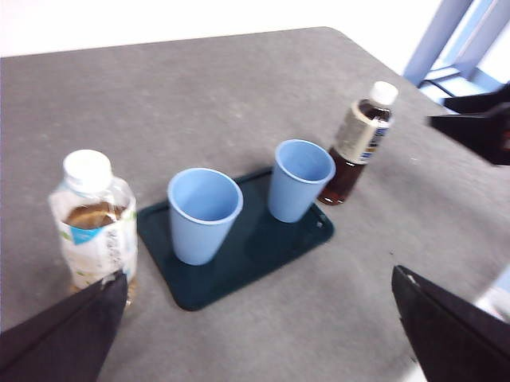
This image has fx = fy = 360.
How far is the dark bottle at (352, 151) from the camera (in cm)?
56.4
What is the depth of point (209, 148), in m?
0.634
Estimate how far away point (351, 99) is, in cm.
87.1
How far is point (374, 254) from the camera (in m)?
0.566
